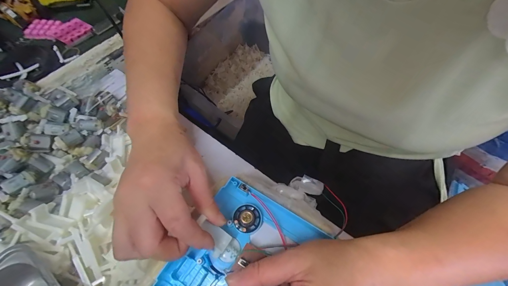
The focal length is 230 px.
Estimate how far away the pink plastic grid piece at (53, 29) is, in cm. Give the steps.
Edge pixels: (23, 32), (92, 30)
True size ≈ 13.2 cm
Size in pixels = √((92 - 23)² + (32 - 30)²) = 69 px
Depth = focal length · true size / size in pixels = 230 · 13.2 / 69 = 44.0 cm
